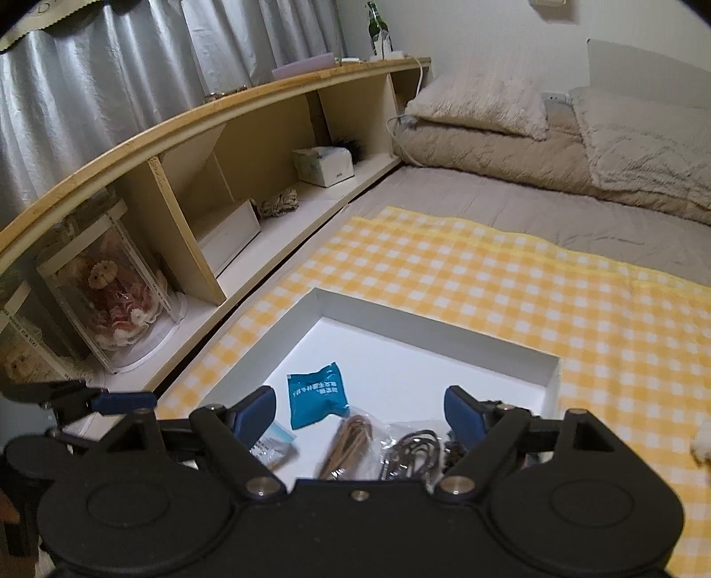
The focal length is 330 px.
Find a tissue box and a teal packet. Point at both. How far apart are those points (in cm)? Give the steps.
Tissue box: at (322, 165), depth ≈ 73.0 cm
Teal packet: at (316, 394), depth ≈ 33.9 cm
Difference across the image ≈ 43.3 cm
Depth difference = 73.0 − 33.9 = 39.1 cm
Straight-line distance = √(difference across the image² + depth difference²) = √(43.3² + 39.1²) = 58.3 cm
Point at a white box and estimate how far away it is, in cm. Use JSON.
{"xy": [231, 231], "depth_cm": 57.2}
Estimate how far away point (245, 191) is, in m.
0.733
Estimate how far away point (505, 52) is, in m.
0.771
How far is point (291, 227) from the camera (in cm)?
62.8
